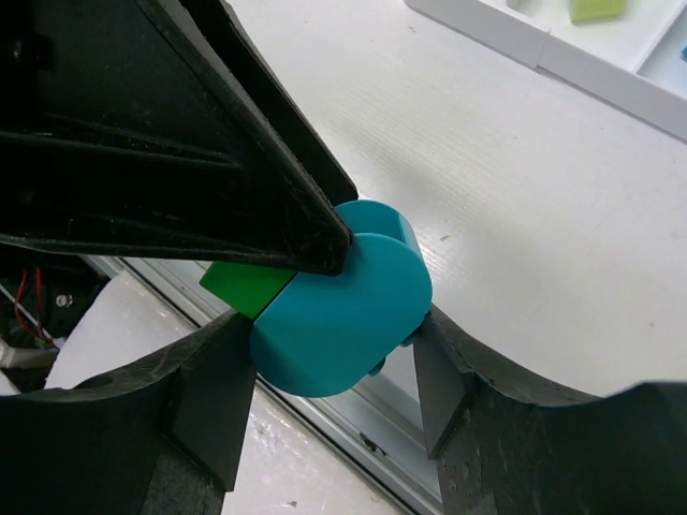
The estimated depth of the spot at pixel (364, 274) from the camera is 0.116 meters.
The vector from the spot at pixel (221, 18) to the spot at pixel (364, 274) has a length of 0.084 meters.
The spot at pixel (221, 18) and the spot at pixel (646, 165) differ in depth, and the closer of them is the spot at pixel (221, 18).
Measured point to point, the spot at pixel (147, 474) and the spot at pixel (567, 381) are 0.281 meters apart.
